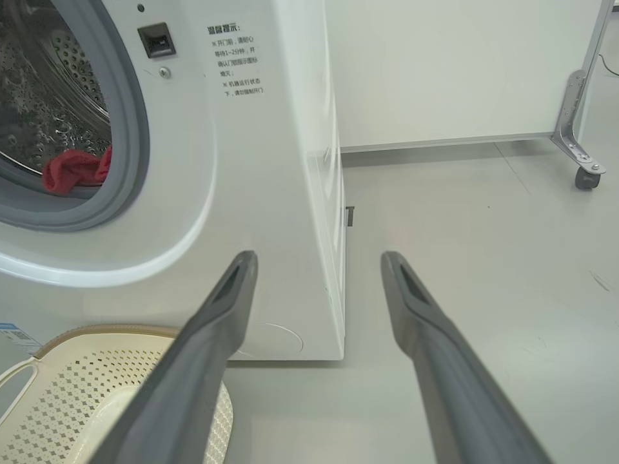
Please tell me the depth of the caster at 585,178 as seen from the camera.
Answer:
Roughly 71.4 cm.
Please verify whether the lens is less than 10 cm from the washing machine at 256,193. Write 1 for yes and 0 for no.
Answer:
0
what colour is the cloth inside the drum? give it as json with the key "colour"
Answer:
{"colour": "red"}
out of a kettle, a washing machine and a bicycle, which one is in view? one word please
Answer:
washer
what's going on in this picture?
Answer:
a gripper with two grey fingers is in front of an open white front-loading washing machine, with a laundry basket on the floor beside it.
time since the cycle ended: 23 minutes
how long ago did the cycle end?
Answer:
the cycle ended 23 minutes ago.
